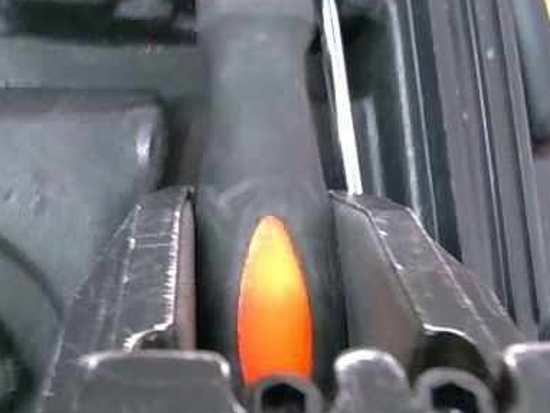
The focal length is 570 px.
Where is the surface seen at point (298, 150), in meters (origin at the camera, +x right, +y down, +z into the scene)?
(0.004, -0.009, 0.089)

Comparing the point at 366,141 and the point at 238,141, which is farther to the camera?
the point at 366,141

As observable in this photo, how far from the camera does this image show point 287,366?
0.247ft

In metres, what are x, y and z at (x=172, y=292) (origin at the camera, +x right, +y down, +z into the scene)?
(-0.012, 0.010, 0.063)

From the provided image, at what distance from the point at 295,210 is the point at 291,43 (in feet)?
0.095

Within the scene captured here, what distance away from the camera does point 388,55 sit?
0.127m

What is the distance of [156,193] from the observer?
0.316 feet

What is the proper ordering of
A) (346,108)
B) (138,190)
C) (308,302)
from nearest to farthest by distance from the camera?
(308,302) → (138,190) → (346,108)

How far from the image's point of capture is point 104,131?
10.2 centimetres

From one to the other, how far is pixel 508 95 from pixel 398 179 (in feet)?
0.101

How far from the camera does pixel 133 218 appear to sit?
0.094 metres

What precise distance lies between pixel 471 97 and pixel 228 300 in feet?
0.251

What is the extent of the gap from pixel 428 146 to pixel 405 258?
5.6 cm

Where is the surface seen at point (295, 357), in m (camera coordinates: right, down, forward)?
(0.003, 0.020, 0.076)

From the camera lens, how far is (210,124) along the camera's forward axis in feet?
0.304

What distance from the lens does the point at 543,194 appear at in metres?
0.130

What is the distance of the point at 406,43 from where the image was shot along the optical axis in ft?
0.414

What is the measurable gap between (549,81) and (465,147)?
0.029 meters

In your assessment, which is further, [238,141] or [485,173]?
[485,173]

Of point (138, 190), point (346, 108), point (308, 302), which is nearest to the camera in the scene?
point (308, 302)

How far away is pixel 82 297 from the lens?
6.3cm

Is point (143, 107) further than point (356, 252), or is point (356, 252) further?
point (143, 107)
